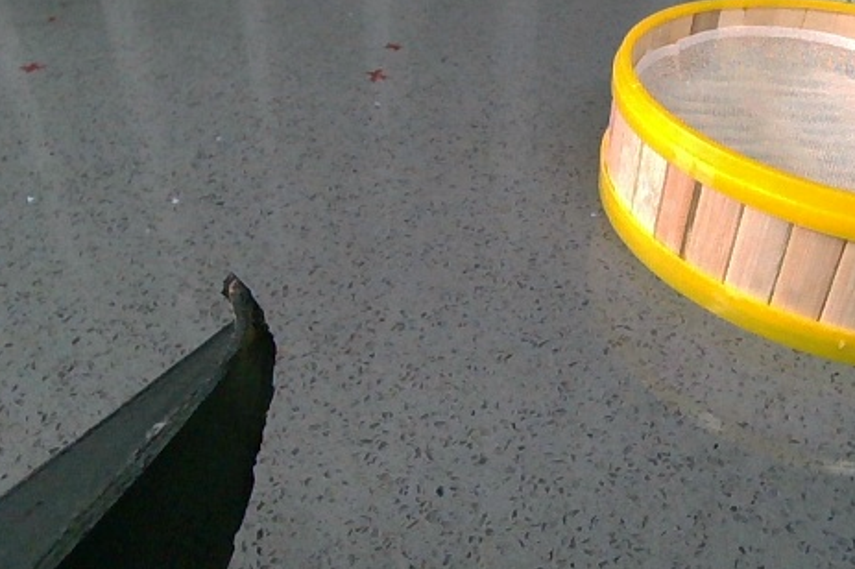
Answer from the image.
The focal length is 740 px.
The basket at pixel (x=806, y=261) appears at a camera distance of 0.25 meters.
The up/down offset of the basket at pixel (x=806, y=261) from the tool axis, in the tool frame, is 0.08 meters down.
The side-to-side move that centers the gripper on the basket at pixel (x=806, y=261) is 0.09 meters right.
